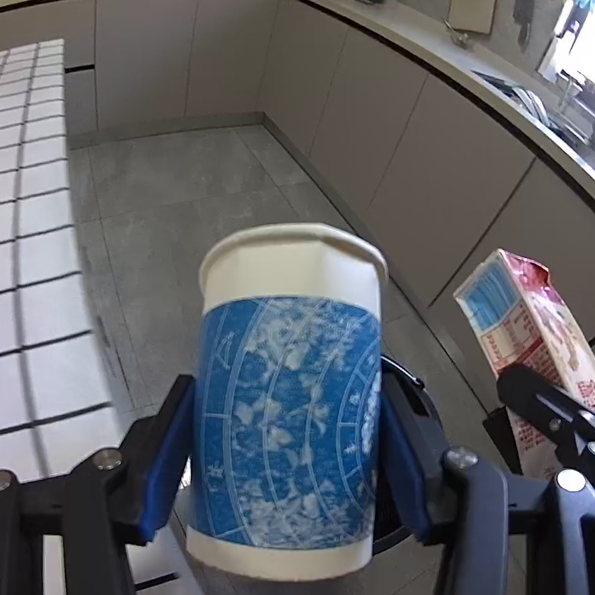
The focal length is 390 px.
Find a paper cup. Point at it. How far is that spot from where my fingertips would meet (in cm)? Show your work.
Where the fingertips would meet: at (279, 384), depth: about 13.1 cm
Paper cup: at (284, 468), depth: about 8.1 cm
Forward = object depth - fingertip depth = 8.1 - 13.1 = -5.0 cm
Right of the fingertips: about 0.1 cm
Down from the fingertips: about 0.7 cm
Total distance = sqrt(forward^2 + right^2 + down^2) = sqrt((-5.0)^2 + 0.1^2 + 0.7^2) = 5.0 cm
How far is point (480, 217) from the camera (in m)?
1.006
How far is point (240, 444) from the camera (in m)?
0.085
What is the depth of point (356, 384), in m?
0.092
